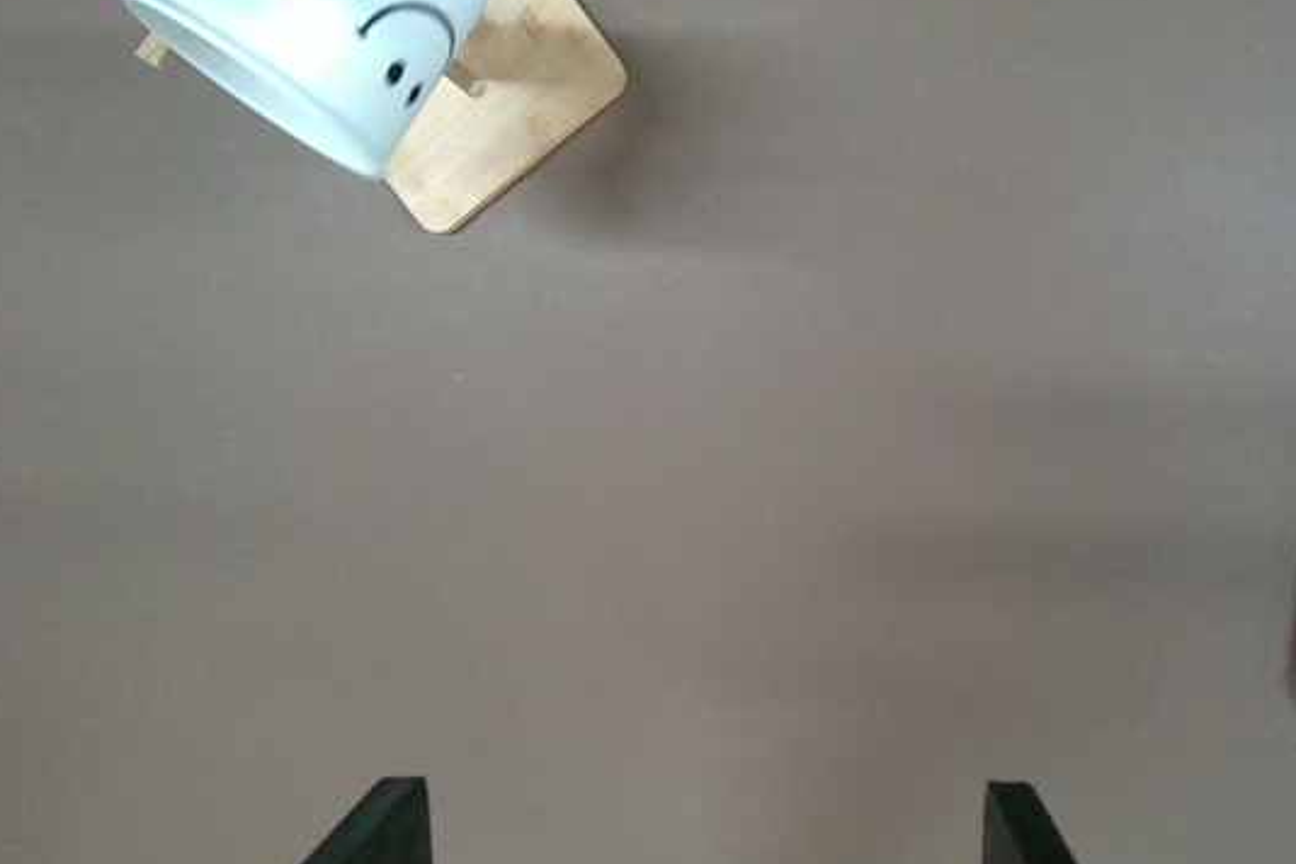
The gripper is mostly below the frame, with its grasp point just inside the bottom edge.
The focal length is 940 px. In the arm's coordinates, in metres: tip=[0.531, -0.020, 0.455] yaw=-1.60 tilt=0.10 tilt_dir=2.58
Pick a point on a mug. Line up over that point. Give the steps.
Mug: pixel (336, 52)
Where the gripper would land: (786, 452)
Gap right in the picture ~ -0.136 m
Gap up in the picture ~ 0.177 m
Picture right, in the arm's axes = (cos(yaw), sin(yaw)) = (cos(-1.60), sin(-1.60)) = (-0.029, -1.000)
Picture up, in the arm's axes = (-sin(yaw), cos(yaw)) = (1.000, -0.029)
Move = gap right * picture right + gap up * picture up = -0.136 * (-0.029, -1.000) + 0.177 * (1.000, -0.029) = (0.181, 0.131) m
Target = tip + move = (0.531, -0.020) + (0.181, 0.131) = (0.712, 0.111) m
Distance to move = sqrt(0.181**2 + 0.131**2) = 0.223 m
Lined up before the move (within 0.02 m)? 0.223 >= 0.02, so no
